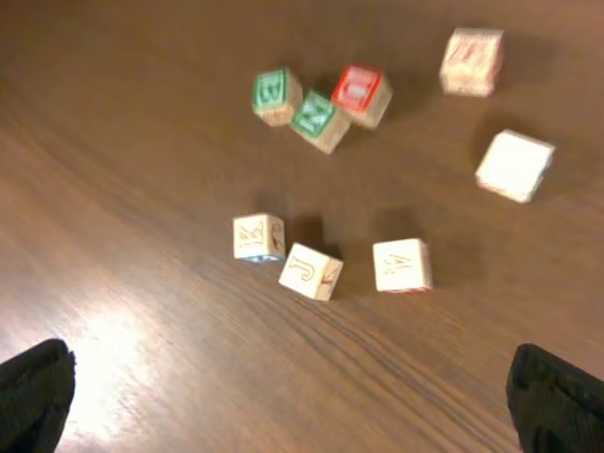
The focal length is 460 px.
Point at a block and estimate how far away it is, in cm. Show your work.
Pixel: (513, 166)
Opposite edges: (502, 195), (526, 136)
Size in pixels = √((526 - 502)² + (195 - 136)²) = 64 px
Real size ≈ 3.7 cm
Distance = focal length × real size / size in pixels = 460 × 3.7 / 64 = 26.6 cm
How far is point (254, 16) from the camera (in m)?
0.433
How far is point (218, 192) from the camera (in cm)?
39.9
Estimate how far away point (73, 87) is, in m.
0.528
